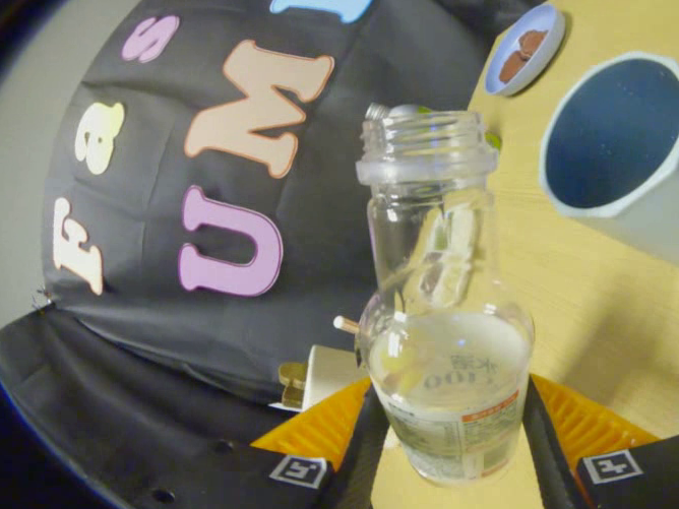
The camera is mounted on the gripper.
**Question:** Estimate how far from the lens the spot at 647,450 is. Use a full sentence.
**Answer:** The spot at 647,450 appears at a camera distance of 4.3 cm.

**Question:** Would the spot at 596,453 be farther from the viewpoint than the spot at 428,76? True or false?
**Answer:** false

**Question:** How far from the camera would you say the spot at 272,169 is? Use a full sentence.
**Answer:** The spot at 272,169 sits 74.3 cm from the camera.

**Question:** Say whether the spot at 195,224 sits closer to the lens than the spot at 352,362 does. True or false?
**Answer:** false

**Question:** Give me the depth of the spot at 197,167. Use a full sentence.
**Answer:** Relative to the camera, the spot at 197,167 sits at a depth of 75.2 cm.

